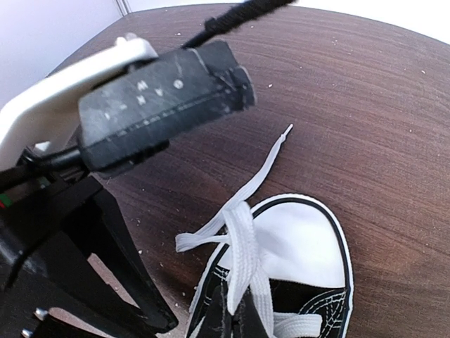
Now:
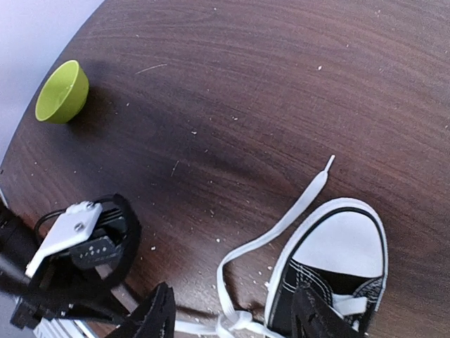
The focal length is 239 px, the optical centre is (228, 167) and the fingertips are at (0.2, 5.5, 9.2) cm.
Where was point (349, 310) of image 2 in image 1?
[296, 334]
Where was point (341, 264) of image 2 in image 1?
[283, 266]
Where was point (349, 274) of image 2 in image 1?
[293, 281]
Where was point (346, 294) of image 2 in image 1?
[291, 312]
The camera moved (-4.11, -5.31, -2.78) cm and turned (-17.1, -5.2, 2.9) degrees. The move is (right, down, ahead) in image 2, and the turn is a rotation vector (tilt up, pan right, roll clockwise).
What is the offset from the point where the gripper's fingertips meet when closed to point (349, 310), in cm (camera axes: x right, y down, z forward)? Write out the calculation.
Same point in image 1: (296, 334)
Lens distortion: too large to triangulate
Depth ~ 12.8 cm
Right of the camera ~ 8.3 cm
Down from the camera ~ 9.8 cm
Offset = (right, down, depth) - fingertips = (8.3, 9.8, 12.8) - (0.2, 5.5, 9.2) = (8.1, 4.3, 3.6) cm
Between the fingers? no
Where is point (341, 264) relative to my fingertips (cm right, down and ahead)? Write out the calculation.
Same point in image 1: (283, 266)
Lens distortion: too large to triangulate
Depth ~ 14.4 cm
Right of the camera ~ 7.8 cm
Down from the camera ~ 6.7 cm
Offset = (right, down, depth) - fingertips = (7.8, 6.7, 14.4) - (0.2, 5.5, 9.2) = (7.6, 1.2, 5.2) cm
Between the fingers? no
